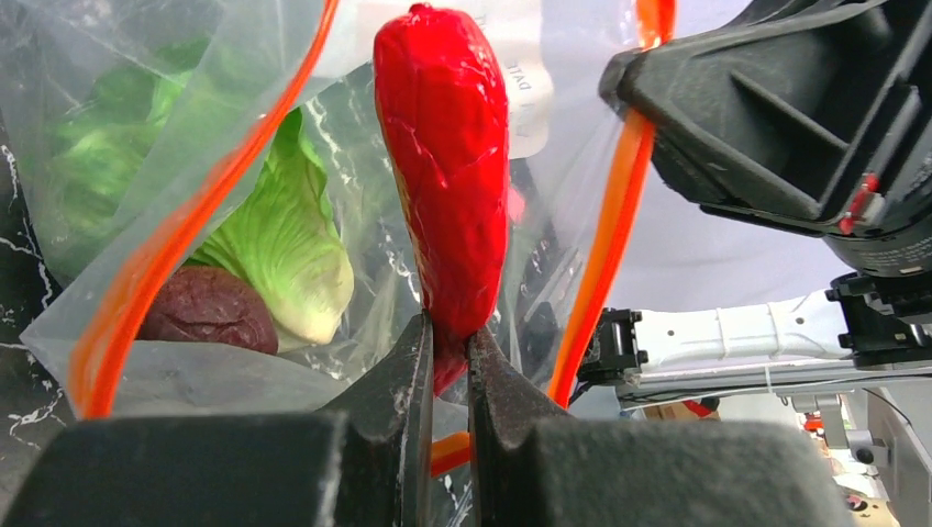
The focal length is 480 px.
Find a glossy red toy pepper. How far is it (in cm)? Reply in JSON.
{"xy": [445, 166], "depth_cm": 9.3}
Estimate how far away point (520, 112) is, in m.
0.147
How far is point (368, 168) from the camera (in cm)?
45.7
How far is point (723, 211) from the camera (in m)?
0.191
